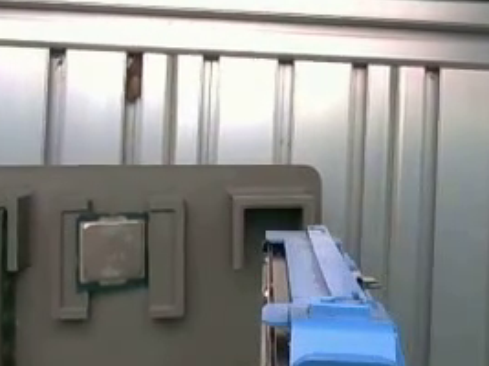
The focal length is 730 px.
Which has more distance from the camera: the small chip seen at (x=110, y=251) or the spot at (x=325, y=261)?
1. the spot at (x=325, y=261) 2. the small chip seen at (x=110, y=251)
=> 2
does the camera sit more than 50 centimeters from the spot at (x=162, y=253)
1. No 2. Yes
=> 1
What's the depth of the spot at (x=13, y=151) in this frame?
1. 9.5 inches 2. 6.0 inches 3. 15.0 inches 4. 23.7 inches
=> 3
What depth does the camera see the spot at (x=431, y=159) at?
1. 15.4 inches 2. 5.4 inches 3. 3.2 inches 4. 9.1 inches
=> 1
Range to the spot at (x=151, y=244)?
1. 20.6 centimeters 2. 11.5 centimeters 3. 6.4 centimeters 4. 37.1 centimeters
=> 4
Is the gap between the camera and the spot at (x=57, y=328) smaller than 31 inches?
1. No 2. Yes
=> 2
